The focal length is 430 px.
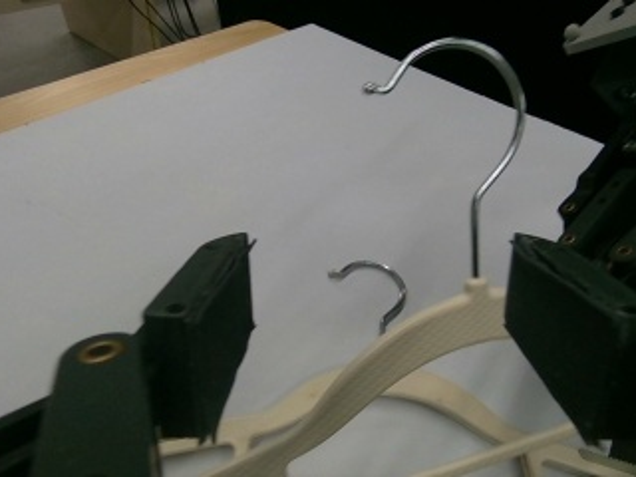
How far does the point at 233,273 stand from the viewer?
3.47 inches

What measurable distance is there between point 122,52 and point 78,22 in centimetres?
25.2

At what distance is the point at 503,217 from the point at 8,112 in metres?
0.48

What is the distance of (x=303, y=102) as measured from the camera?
1.520 feet

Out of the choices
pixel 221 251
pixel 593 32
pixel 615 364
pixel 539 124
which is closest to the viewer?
pixel 615 364

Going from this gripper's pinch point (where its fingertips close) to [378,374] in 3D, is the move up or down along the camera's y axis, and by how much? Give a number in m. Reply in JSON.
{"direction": "down", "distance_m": 0.039}

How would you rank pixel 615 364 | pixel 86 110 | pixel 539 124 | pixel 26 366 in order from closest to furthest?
pixel 615 364
pixel 26 366
pixel 86 110
pixel 539 124

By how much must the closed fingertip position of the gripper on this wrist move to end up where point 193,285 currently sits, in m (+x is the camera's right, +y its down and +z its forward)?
(-0.037, 0.001, -0.033)

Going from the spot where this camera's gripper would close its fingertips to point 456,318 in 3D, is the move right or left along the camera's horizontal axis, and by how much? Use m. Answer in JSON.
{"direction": "right", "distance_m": 0.033}

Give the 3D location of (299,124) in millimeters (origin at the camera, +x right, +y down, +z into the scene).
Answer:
(-19, -114, 432)

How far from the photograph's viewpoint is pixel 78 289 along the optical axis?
277 mm

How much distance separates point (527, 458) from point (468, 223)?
184 millimetres

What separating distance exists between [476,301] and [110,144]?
34.9 cm

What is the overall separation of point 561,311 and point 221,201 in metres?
0.30

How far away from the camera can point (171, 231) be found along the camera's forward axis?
12.50 inches

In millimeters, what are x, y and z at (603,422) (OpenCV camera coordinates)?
(47, 30, 68)

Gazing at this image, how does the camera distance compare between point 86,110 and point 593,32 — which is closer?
point 593,32

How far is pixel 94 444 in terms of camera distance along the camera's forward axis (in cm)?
5.1

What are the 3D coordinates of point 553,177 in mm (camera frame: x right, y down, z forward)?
(228, -59, 408)

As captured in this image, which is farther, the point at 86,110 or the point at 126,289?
the point at 86,110

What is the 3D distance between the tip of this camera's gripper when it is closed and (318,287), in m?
0.18

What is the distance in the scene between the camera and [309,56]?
0.54 m

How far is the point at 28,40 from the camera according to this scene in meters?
1.75

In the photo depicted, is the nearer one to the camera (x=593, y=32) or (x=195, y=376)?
(x=195, y=376)

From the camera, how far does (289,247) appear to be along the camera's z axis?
1.042 ft

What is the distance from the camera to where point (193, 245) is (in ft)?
1.02

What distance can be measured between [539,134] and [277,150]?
11.39 inches
